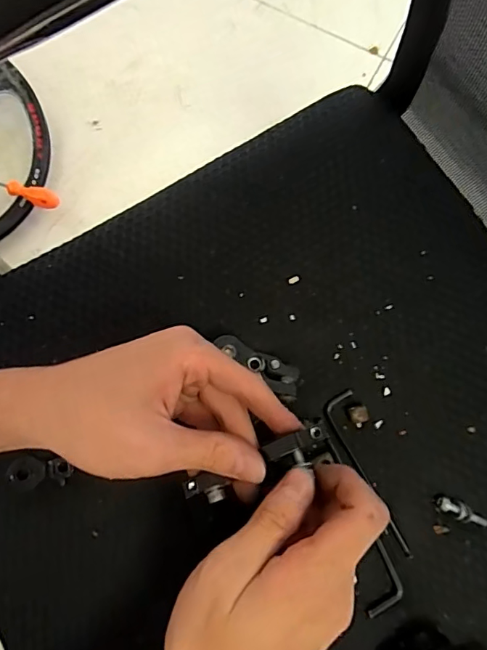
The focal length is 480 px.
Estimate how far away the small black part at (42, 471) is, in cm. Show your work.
Edge pixels: (6, 476), (73, 468)
Physical size ≈ 4.6 cm
Size in pixels = √((73 − 6)² + (476 − 468)²) = 67 px
Distance = focal length × physical size / size in pixels = 480 × 4.6 / 67 = 33.0 cm
